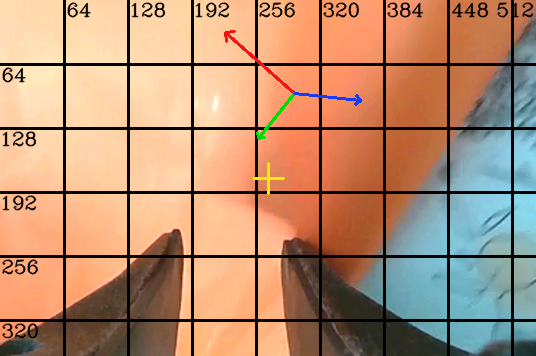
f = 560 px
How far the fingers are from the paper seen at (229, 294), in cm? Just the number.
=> 3.2
